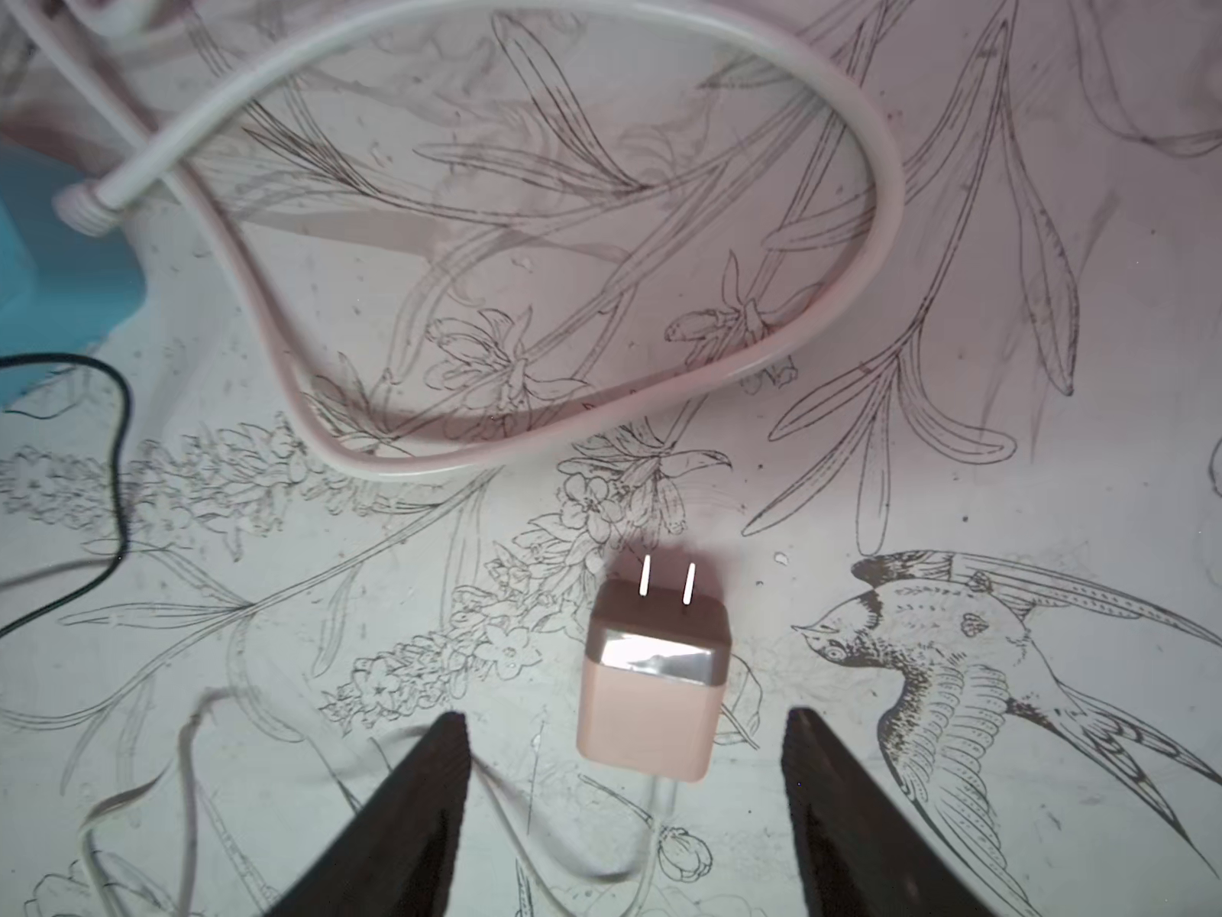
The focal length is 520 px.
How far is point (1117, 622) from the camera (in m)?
0.156
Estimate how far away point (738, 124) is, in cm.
14.7
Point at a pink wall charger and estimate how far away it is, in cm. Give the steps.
Location: (654, 687)
Edges: (584, 653), (728, 673)
Apparent span = √((728 − 584)² + (673 − 653)²) = 145 px
Actual span ≈ 4.1 cm
Depth = focal length × actual span / apparent span = 520 × 4.1 / 145 = 14.7 cm
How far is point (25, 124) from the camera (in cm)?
16.8
